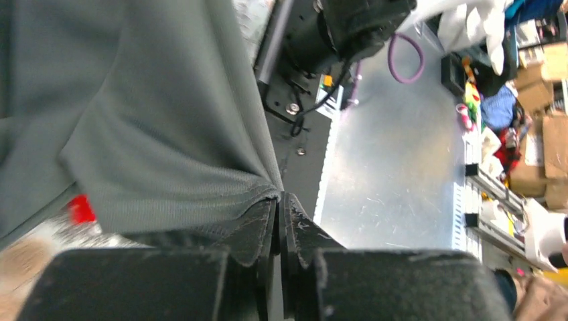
Input: How far are the tips of the gripper jaws from the fabric at x=123, y=65?
Output: about 17.1 centimetres
